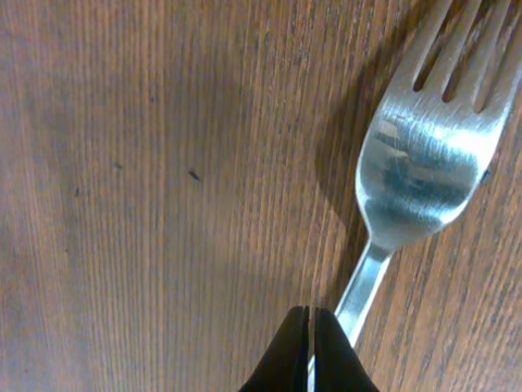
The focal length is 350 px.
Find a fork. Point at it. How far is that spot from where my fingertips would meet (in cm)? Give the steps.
Where the fingertips would meet: pixel (307, 324), depth ≈ 9.5 cm
Fork: pixel (433, 136), depth ≈ 8.4 cm
Forward = object depth − fingertip depth = 8.4 − 9.5 = -1.1 cm
Right of the fingertips ≈ 3.0 cm
Down from the fingertips ≈ -4.9 cm
Distance = √(forward² + right² + down²) = √((-1.1)² + 3.0² + (-4.9)²) = 5.8 cm
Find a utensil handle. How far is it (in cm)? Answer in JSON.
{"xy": [370, 270], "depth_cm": 10.2}
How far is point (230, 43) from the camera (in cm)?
10.2
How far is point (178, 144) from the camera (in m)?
0.117
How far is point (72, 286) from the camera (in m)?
0.152
